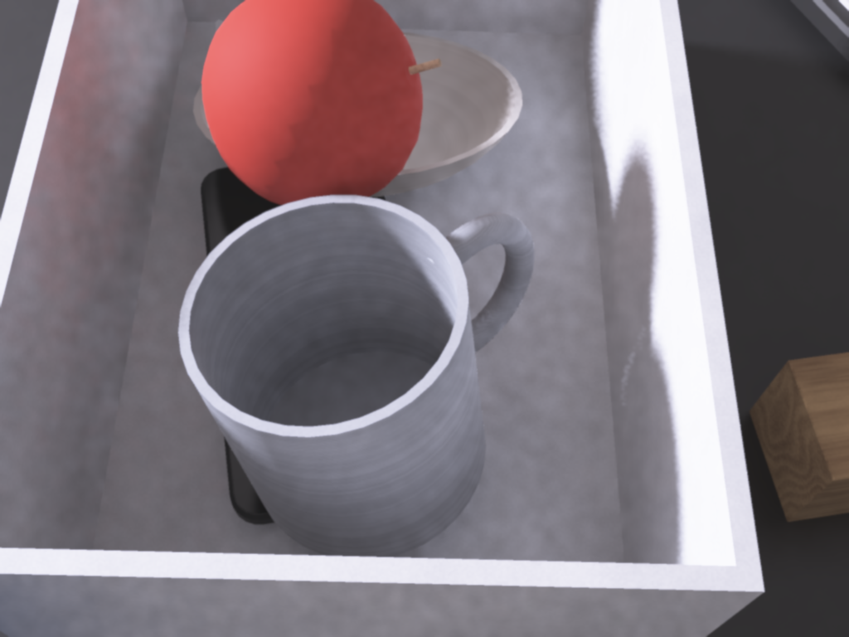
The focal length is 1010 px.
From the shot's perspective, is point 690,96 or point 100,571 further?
point 690,96

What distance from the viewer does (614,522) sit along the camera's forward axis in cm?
36.5

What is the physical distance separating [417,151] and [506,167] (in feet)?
0.14

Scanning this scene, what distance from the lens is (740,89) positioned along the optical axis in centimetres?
47.2

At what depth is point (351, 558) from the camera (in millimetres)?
238

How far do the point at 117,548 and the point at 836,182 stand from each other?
0.34m

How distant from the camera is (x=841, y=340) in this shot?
408 mm

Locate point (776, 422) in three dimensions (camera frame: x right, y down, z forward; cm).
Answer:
(12.9, 3.8, 36.8)

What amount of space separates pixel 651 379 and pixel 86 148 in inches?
7.93

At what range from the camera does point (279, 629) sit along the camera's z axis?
0.922ft

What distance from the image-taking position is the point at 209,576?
235 mm

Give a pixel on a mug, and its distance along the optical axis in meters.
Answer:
(346,352), 0.377 meters

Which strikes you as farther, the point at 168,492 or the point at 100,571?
the point at 168,492

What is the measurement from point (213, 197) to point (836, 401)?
253 millimetres

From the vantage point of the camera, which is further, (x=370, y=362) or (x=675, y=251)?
(x=370, y=362)

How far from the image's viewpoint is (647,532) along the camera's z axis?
32.5 centimetres

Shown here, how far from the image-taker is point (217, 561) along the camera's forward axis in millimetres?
236

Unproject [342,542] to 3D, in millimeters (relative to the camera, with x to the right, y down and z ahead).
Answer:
(-27, 72, 325)
